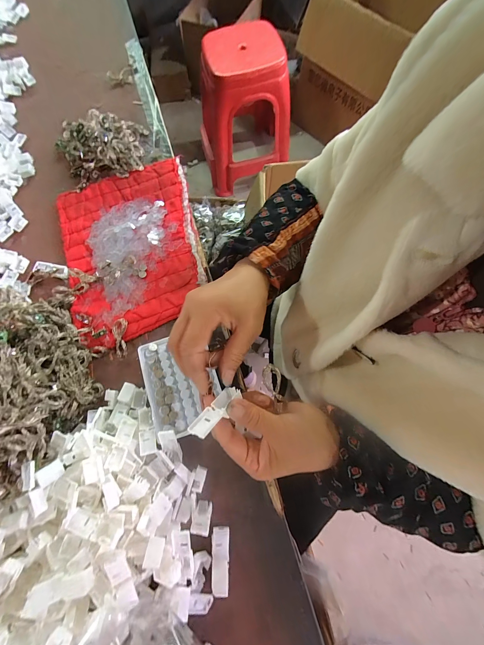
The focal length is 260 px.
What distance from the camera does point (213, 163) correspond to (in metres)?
1.21

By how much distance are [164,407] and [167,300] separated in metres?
0.16

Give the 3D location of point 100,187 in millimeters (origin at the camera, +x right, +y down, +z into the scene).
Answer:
(-258, -245, 464)

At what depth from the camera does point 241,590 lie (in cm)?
31.1

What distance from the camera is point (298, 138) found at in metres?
1.42

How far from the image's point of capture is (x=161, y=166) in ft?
1.55

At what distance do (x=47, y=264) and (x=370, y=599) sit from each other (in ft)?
4.43

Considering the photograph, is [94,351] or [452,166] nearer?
[452,166]

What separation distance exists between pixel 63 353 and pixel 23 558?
220 mm

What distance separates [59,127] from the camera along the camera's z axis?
511mm

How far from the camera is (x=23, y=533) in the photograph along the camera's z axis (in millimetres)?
278

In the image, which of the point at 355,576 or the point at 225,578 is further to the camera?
the point at 355,576

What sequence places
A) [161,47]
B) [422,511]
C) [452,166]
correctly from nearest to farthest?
[452,166]
[422,511]
[161,47]

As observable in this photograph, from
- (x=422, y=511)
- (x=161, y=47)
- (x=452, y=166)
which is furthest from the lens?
(x=161, y=47)

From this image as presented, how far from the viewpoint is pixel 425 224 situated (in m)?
0.17

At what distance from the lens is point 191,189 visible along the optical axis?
1.39m

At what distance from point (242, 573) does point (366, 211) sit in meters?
0.42

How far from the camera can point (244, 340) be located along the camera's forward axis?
0.829ft

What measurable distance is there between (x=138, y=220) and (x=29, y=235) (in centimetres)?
19.7

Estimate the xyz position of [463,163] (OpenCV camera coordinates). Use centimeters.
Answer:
(12.0, -8.7, 15.0)

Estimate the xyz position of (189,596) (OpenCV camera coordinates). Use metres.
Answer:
(-0.059, 0.299, 0.289)

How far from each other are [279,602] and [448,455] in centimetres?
26.9

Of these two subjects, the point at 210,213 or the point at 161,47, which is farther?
the point at 161,47
